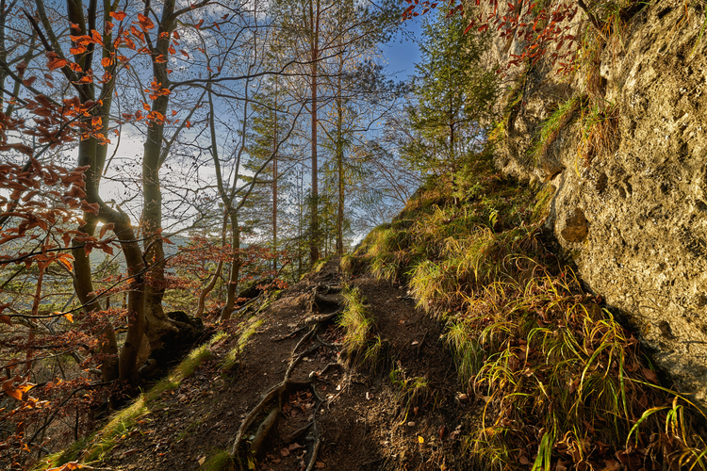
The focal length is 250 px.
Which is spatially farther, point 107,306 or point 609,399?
point 107,306

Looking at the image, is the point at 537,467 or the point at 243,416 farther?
the point at 243,416

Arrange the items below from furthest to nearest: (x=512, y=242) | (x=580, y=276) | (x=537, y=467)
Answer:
(x=512, y=242)
(x=580, y=276)
(x=537, y=467)

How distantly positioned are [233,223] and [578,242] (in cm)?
610

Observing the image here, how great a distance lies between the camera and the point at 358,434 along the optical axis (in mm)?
2658

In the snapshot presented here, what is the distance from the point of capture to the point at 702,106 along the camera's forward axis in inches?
72.4

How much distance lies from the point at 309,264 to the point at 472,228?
21.7 ft

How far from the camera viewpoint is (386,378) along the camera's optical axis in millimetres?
3096

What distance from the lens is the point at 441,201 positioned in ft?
20.3

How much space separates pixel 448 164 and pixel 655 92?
3195 mm

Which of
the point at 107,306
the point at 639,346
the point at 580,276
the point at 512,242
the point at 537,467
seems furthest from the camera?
the point at 107,306

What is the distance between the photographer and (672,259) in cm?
203

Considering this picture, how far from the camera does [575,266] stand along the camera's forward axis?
2910 millimetres

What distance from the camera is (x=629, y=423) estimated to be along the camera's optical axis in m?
1.88

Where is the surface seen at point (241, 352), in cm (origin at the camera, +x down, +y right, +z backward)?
(210, -200, -441)

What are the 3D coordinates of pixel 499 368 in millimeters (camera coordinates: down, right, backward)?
(1273, 1390, -2350)

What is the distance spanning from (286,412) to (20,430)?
3.44 meters

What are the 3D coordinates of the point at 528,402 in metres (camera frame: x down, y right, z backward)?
(1.46, 1.53, -2.15)

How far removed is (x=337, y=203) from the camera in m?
10.2

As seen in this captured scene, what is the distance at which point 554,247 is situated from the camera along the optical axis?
321 centimetres

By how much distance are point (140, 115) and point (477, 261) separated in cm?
472

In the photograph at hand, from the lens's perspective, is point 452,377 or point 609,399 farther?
point 452,377

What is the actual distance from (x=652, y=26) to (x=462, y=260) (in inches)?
113
